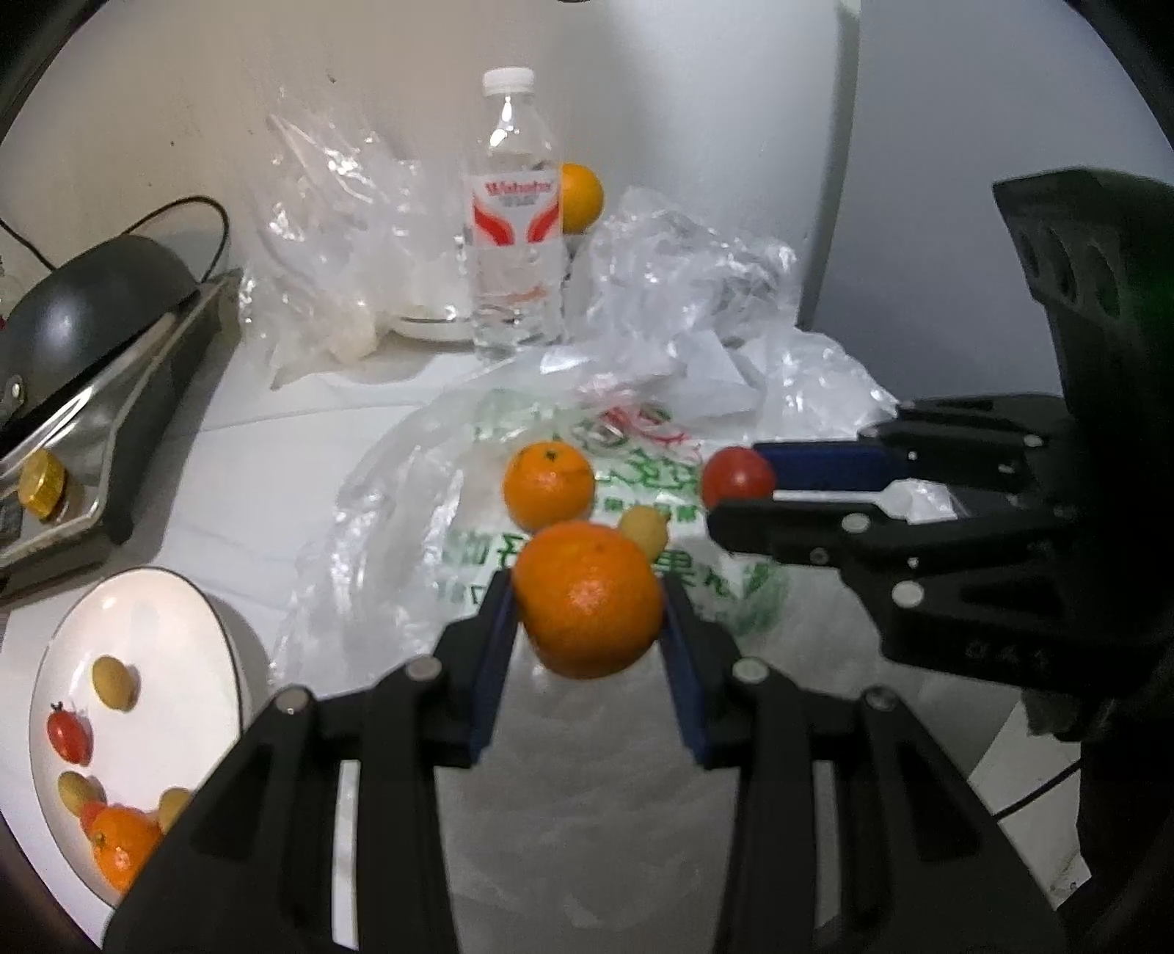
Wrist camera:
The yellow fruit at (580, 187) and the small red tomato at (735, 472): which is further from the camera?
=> yellow fruit
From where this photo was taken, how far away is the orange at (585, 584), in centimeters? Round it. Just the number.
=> 10
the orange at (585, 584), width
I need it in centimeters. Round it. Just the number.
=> 3
